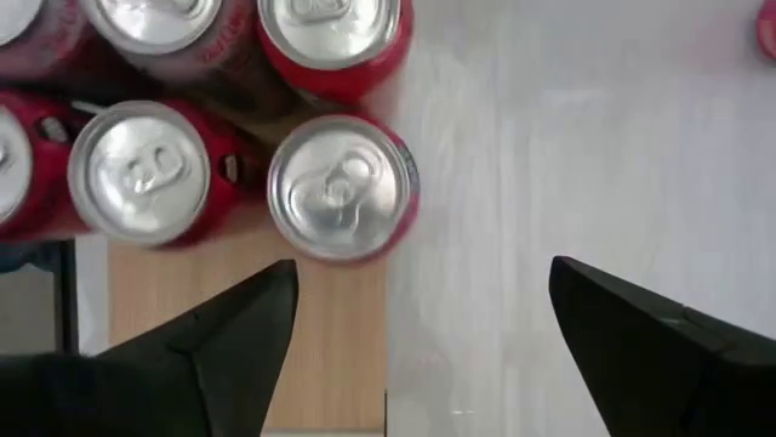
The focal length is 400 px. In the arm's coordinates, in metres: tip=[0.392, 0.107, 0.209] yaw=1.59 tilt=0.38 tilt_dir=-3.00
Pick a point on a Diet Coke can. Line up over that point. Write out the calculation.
Diet Coke can: pixel (165, 175)
Going straight down, the gripper lands at: (411, 245)
Gap right in the picture: about -0.097 m
Gap up in the picture: about 0.035 m
Picture right, in the arm's axes = (cos(yaw), sin(yaw)) = (cos(1.59), sin(1.59)) = (-0.019, 1.000)
Picture up, in the arm's axes = (-sin(yaw), cos(yaw)) = (-1.000, -0.019)
Move = gap right * picture right + gap up * picture up = -0.097 * (-0.019, 1.000) + 0.035 * (-1.000, -0.019) = (-0.033, -0.098) m
New position = tip + move = (0.392, 0.107) + (-0.033, -0.098) = (0.359, 0.009) m
Distance to move = sqrt((-0.033)^2 + (-0.098)^2) = 0.103 m
Lined up before moving (within 0.02 m)? 0.103 >= 0.02, so no
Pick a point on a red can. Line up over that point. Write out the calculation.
Red can: pixel (41, 123)
Going straight down, the gripper lands at: (411, 245)
Gap right in the picture: about -0.148 m
Gap up in the picture: about 0.056 m
Picture right, in the arm's axes = (cos(yaw), sin(yaw)) = (cos(1.59), sin(1.59)) = (-0.019, 1.000)
Picture up, in the arm's axes = (-sin(yaw), cos(yaw)) = (-1.000, -0.019)
Move = gap right * picture right + gap up * picture up = -0.148 * (-0.019, 1.000) + 0.056 * (-1.000, -0.019) = (-0.053, -0.149) m
New position = tip + move = (0.392, 0.107) + (-0.053, -0.149) = (0.339, -0.042) m
Distance to move = sqrt((-0.053)^2 + (-0.149)^2) = 0.158 m
Lined up before moving (within 0.02 m)? 0.158 >= 0.02, so no
